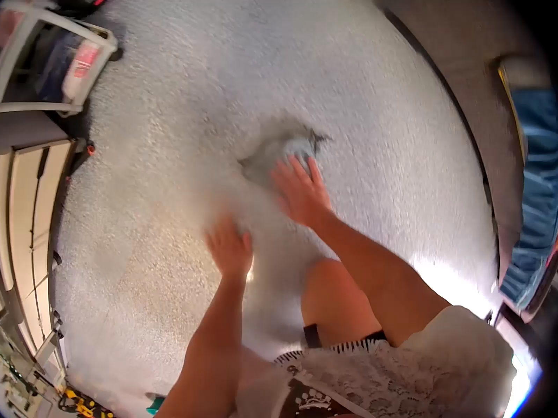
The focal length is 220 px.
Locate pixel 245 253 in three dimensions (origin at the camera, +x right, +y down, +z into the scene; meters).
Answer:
(-0.079, 0.108, 0.509)

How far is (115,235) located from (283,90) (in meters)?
0.609

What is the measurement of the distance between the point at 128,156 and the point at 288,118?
411 mm

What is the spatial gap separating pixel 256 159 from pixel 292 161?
0.270 ft

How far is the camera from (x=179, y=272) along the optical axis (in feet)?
1.809

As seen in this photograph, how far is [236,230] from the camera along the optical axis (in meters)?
0.511

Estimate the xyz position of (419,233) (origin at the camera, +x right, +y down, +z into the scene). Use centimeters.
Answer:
(49.6, 8.7, 63.3)

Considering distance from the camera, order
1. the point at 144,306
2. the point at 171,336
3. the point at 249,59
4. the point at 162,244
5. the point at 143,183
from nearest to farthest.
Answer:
the point at 249,59, the point at 143,183, the point at 162,244, the point at 144,306, the point at 171,336

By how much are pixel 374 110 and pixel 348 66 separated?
0.437ft

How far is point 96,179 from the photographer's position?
0.439 meters

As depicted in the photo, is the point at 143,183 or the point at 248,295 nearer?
the point at 143,183

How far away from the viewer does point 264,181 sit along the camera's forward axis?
1.597ft

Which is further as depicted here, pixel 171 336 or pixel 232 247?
pixel 171 336

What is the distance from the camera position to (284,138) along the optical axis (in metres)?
0.472

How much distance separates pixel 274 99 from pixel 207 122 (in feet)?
0.536

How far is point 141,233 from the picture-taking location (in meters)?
0.501

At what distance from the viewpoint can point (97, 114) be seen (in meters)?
0.379

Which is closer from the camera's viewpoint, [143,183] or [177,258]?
[143,183]

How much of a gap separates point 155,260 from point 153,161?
28.4 cm

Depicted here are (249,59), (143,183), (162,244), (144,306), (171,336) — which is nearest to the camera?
(249,59)

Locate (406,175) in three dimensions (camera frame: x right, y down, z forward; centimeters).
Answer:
(38.6, -9.6, 55.6)

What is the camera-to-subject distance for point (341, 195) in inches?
21.18

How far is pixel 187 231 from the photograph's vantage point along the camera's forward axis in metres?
0.517
